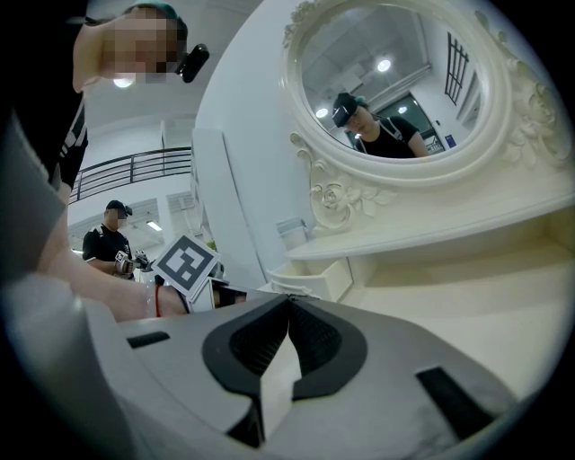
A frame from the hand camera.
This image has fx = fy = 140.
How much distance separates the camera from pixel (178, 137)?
295 centimeters
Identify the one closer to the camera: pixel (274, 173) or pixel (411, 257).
Pixel (411, 257)
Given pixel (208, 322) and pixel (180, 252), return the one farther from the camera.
Pixel (180, 252)
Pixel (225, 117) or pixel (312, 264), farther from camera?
Pixel (225, 117)
